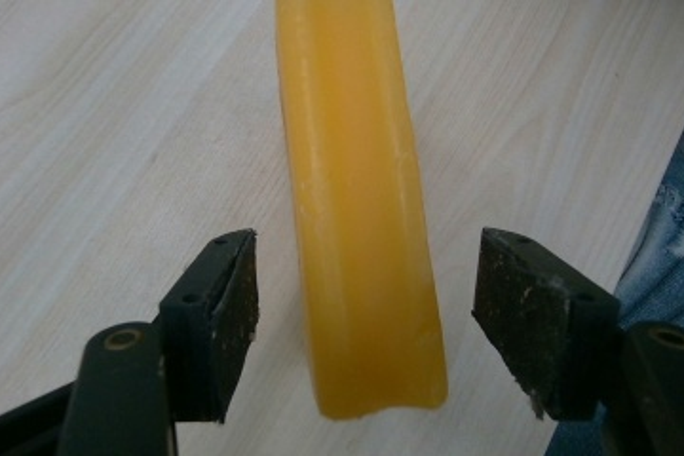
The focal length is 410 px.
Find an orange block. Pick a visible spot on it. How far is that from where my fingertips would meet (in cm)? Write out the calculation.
Where the fingertips would meet: at (369, 255), depth ≈ 11.4 cm
Orange block: at (361, 208), depth ≈ 10.1 cm
Forward = object depth - fingertip depth = 10.1 - 11.4 = -1.3 cm
Right of the fingertips ≈ -0.3 cm
Down from the fingertips ≈ -1.2 cm
Straight-line distance = √(forward² + right² + down²) = √((-1.3)² + (-0.3)² + (-1.2)²) = 1.8 cm
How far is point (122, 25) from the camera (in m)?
0.17
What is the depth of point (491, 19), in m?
0.19
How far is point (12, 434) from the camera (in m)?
0.06
